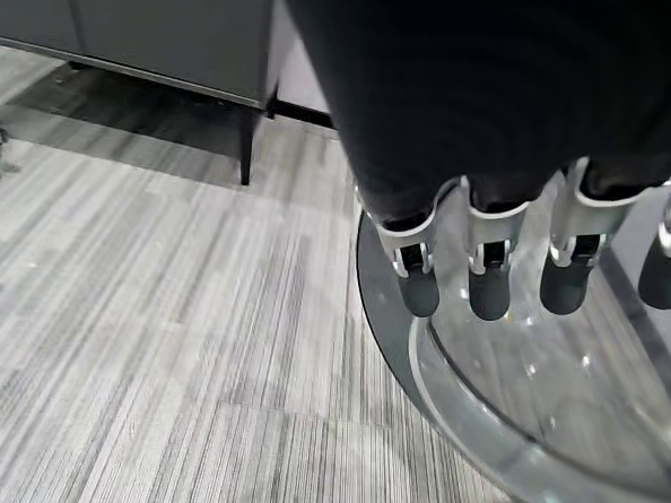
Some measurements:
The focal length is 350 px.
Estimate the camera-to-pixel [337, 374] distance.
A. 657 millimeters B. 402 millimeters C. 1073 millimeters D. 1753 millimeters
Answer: A.
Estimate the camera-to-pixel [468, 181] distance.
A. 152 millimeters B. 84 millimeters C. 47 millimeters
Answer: B.
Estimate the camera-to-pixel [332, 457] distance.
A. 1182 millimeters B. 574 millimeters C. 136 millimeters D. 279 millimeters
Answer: B.
